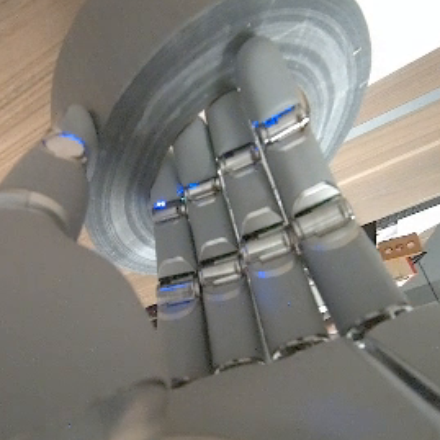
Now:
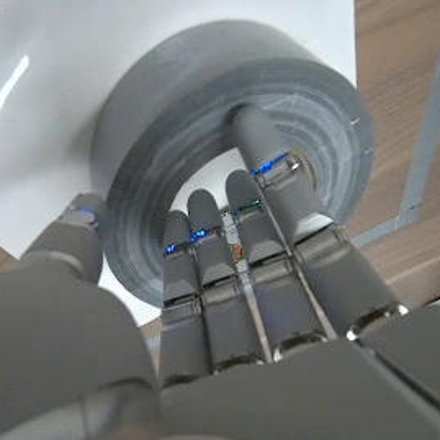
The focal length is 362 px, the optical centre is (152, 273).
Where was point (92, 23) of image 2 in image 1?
out of view
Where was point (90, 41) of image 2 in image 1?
out of view
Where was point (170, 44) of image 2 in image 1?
out of view
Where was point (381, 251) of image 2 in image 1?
out of view
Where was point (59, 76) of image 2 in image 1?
out of view
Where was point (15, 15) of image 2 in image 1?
out of view
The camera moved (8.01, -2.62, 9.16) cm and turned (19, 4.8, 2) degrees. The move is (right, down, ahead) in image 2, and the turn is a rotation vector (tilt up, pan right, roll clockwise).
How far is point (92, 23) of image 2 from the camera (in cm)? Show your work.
In image 1: out of view, so can't triangulate
Estimated depth ≈ 14.8 cm
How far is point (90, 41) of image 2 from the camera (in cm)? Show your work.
In image 1: out of view, so can't triangulate
Estimated depth ≈ 15.2 cm
